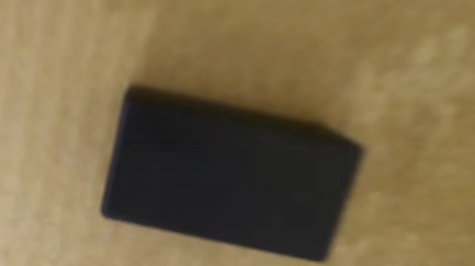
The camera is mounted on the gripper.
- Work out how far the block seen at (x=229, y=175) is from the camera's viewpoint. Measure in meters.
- About 0.144 m from the camera.
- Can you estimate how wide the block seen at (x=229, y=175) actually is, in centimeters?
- The block seen at (x=229, y=175): about 2.1 cm.
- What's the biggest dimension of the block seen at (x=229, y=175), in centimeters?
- It comes to about 3.6 cm.
